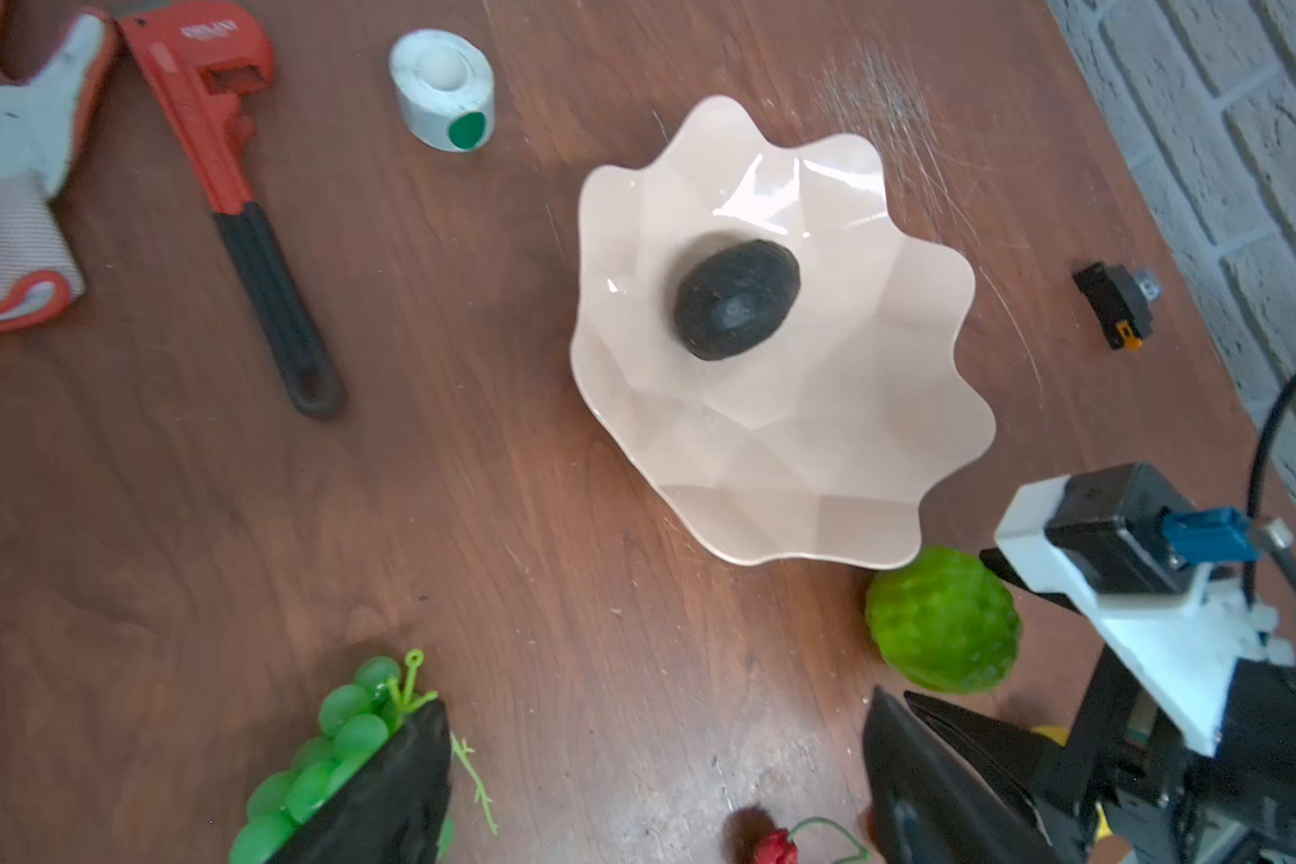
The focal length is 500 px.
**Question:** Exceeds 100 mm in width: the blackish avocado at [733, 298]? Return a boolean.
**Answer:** false

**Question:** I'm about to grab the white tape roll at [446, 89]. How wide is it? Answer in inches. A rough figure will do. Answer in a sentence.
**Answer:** The white tape roll at [446, 89] is roughly 2 in across.

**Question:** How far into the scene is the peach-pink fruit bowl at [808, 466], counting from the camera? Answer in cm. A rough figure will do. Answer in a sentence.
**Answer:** The depth of the peach-pink fruit bowl at [808, 466] is 29 cm.

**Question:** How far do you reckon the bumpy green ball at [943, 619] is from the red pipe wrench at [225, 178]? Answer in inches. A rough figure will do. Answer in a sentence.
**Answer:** The bumpy green ball at [943, 619] and the red pipe wrench at [225, 178] are 17 in apart.

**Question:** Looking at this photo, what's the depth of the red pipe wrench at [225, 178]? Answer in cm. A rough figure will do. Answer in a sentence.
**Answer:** In this image, the depth of the red pipe wrench at [225, 178] is roughly 26 cm.

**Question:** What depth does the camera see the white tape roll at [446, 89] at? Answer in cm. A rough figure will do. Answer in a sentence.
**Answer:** The white tape roll at [446, 89] appears at a camera distance of 30 cm.

